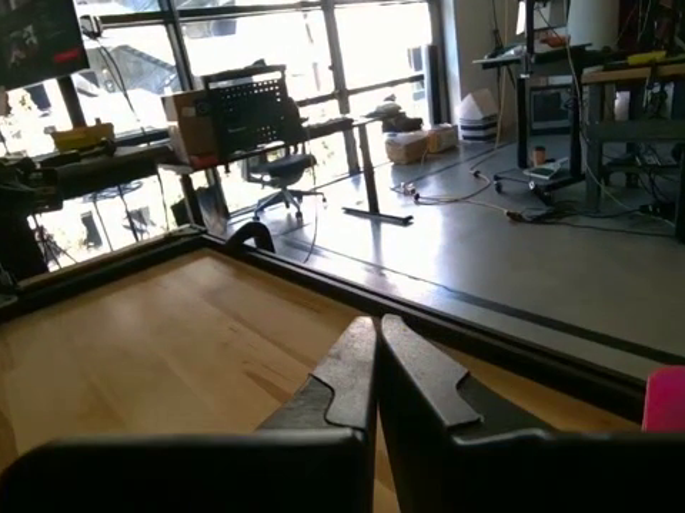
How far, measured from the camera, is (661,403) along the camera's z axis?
223mm

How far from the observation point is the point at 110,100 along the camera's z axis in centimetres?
334.7

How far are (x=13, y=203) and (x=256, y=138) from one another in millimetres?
2115

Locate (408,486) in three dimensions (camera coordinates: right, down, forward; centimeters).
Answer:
(1.1, 3.8, 7.6)

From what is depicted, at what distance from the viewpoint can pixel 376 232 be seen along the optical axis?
10.815 ft

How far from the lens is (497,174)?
405.3 centimetres

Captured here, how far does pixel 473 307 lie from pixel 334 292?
1.751m

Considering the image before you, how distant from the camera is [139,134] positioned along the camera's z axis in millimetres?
3488

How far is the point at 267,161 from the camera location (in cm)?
362.2

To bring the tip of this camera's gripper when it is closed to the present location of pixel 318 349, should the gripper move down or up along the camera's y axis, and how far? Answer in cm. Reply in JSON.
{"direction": "down", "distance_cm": 6.9}

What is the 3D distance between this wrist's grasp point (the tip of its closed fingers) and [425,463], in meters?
0.044

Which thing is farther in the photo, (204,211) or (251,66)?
(204,211)

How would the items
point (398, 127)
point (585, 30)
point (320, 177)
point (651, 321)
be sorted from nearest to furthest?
point (651, 321), point (585, 30), point (320, 177), point (398, 127)

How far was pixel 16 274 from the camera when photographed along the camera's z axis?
894 millimetres

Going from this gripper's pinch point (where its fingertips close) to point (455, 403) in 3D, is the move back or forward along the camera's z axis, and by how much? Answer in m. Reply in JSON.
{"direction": "back", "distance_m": 0.044}

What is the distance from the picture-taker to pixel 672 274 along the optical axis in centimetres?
212.6

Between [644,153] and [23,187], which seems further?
[644,153]

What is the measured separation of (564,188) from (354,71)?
2.394 m

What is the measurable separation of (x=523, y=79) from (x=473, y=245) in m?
1.450

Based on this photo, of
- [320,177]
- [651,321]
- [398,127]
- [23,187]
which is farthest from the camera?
[398,127]

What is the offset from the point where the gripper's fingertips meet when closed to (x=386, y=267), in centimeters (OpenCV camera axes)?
(24.6, 4.4, 262.0)

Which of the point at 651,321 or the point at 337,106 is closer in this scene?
the point at 651,321

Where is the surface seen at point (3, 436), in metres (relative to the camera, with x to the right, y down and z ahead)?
(-0.290, 0.155, 0.389)

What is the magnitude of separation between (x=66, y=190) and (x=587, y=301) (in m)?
1.998

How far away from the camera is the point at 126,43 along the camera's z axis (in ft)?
11.055

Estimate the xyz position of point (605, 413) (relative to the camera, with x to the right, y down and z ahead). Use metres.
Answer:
(0.173, 0.104, 0.304)

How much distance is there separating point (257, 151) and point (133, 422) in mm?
2283
